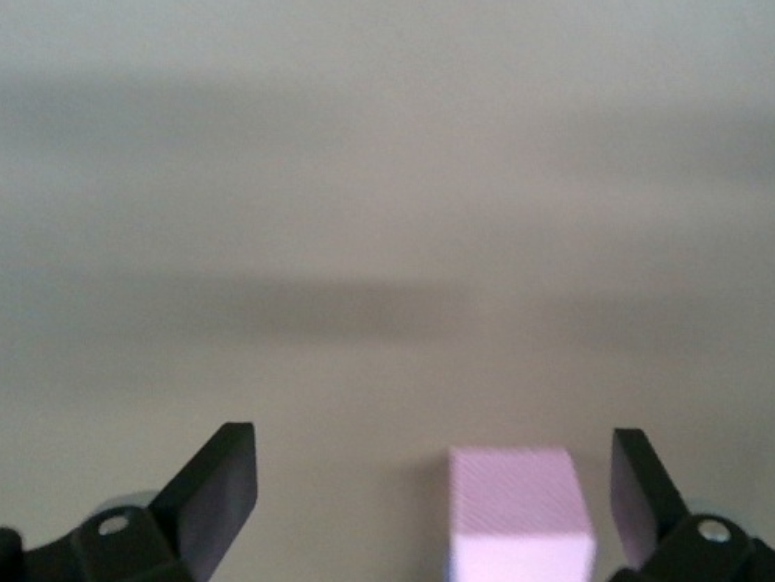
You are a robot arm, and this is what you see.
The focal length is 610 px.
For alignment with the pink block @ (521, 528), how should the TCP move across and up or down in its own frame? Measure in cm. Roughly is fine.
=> 3 cm right and 7 cm down
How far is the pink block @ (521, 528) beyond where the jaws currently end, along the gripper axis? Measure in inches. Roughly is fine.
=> roughly 3 in
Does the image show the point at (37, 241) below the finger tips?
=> no
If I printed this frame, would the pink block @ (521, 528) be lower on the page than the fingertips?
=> yes
